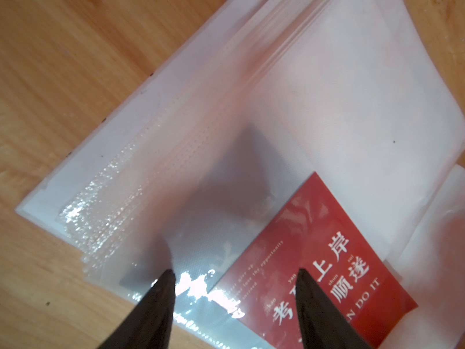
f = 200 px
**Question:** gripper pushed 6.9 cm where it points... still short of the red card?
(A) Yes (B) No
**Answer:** (B)

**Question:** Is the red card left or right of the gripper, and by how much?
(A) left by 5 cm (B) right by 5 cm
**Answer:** (B)

